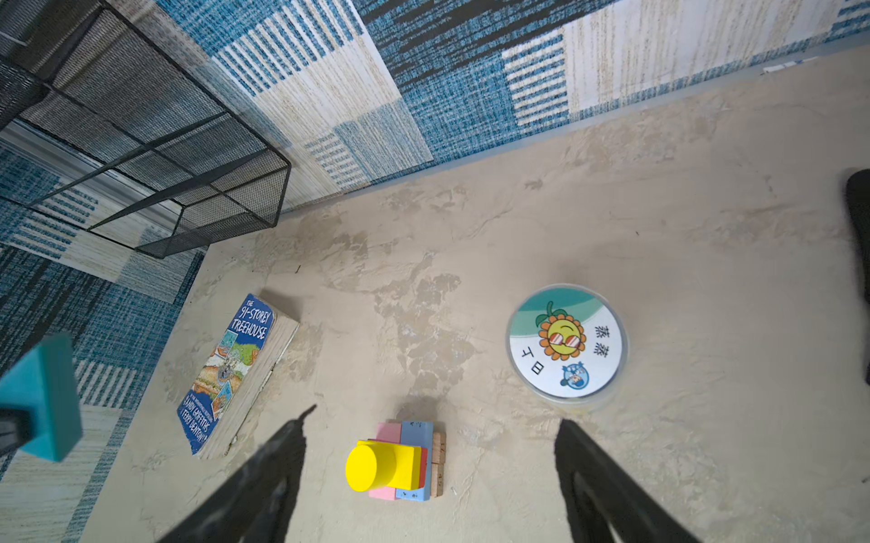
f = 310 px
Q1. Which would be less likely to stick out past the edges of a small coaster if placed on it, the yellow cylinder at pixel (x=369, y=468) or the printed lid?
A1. The yellow cylinder.

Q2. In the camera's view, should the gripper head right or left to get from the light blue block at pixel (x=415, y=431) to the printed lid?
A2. Right.

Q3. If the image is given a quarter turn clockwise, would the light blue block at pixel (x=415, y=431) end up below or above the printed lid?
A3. Above.

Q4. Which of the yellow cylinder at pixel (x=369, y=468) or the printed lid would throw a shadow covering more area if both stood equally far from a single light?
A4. The printed lid.

